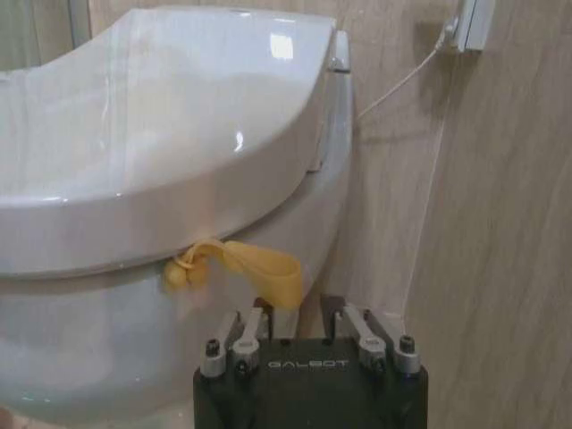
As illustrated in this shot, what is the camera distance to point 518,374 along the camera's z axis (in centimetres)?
32.0

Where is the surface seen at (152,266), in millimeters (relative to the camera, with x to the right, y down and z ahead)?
(-95, 25, 200)

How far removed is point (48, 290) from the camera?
183 mm

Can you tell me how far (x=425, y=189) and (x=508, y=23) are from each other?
280 mm

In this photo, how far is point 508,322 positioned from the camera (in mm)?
351

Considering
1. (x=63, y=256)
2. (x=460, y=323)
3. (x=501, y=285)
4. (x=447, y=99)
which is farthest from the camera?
(x=447, y=99)

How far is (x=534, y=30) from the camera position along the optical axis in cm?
40.0

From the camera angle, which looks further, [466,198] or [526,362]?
[466,198]

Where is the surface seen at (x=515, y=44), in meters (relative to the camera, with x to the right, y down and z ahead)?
(0.349, -0.200, 0.442)

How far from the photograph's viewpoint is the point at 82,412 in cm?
20.7

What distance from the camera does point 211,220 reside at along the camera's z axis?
8.47 inches

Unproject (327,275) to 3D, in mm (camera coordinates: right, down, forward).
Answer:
(102, 114, 763)

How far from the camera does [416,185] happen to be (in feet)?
2.23

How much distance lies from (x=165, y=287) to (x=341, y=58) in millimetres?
488

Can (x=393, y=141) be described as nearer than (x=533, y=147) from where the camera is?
No

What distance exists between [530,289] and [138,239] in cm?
39.7

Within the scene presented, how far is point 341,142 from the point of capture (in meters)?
0.55

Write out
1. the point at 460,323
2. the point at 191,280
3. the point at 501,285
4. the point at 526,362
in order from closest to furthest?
the point at 191,280
the point at 526,362
the point at 501,285
the point at 460,323

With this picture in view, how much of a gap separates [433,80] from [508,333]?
450 mm

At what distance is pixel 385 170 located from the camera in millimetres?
691

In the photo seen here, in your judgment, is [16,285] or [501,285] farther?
[501,285]

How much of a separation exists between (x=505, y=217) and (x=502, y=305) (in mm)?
91

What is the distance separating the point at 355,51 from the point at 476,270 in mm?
454
